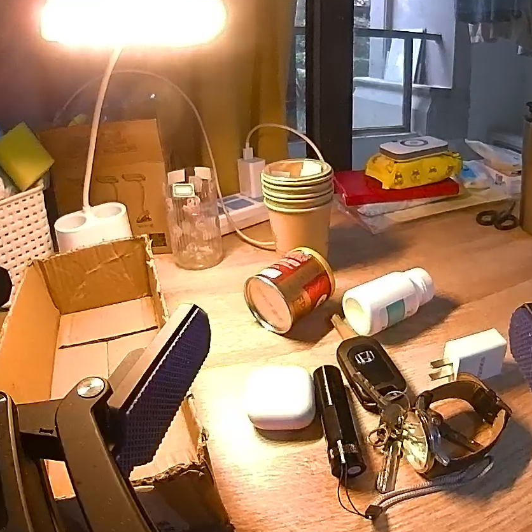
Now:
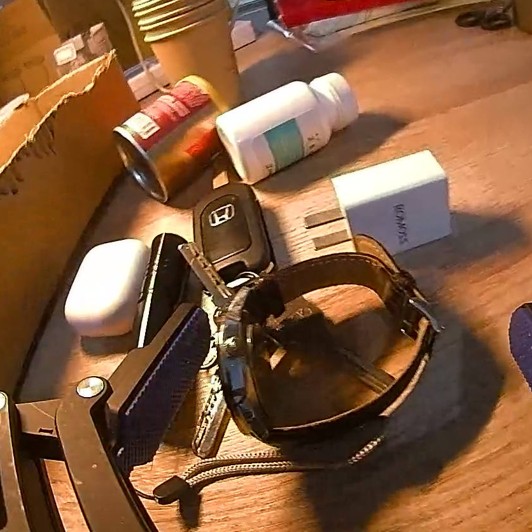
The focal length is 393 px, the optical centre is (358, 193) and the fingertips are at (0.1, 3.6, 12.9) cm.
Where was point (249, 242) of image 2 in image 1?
[391, 375]
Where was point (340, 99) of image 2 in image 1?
[426, 288]
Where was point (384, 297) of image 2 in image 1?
[475, 403]
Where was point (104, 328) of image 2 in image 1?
[294, 424]
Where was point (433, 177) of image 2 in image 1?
[499, 344]
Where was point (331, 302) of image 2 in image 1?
[442, 408]
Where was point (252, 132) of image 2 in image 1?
[379, 305]
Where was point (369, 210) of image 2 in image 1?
[469, 360]
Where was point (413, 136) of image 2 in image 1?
[465, 314]
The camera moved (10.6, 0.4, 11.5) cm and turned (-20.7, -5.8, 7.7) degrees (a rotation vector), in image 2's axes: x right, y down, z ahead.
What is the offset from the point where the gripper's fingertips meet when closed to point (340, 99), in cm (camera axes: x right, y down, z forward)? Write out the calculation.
In image 1: (426, 288)
Lens distortion: small
Without the rotation = (426, 288) rotated by (20.7, 5.8, -7.7) degrees = (469, 132)
Parallax in x = 469 - 340 = 129 px
Pixels from centre = 469 - 358 = 111 px
Depth = (focal length · move right - pixels from centre · move ahead) / parallax = (393 · 10.6 - 111 · 11.5) / 129 = (4165.8 - 1276.5) / 129 = 2889.3 / 129 = 22.4 cm
Right of the camera = (x - centre x) · depth / focal length = (340 - 358) · 22.4 / 393 = -1.0 cm
Down from the camera = (y - centre y) · depth / focal length = (99 - 193) · 22.4 / 393 = -5.4 cm
From the fingertips = (right, down, depth) - fingertips = (-1.0, -5.4, 22.4) - (0.1, 3.6, 12.9) = (-1.1, -9.0, 9.5) cm
Between the fingers? no
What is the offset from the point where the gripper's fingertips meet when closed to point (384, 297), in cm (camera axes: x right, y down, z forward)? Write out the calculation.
In image 1: (475, 403)
Lens distortion: too large to triangulate
Estimated depth ≈ 13.5 cm
Right of the camera = (x - centre x) · depth / focal length = (384 - 358) · 13.5 / 393 = 0.9 cm
Down from the camera = (y - centre y) · depth / focal length = (297 - 193) · 13.5 / 393 = 3.6 cm
From the fingertips = (right, down, depth) - fingertips = (0.9, 3.6, 13.5) - (0.1, 3.6, 12.9) = (0.8, 0.0, 0.6) cm
Between the fingers? maybe
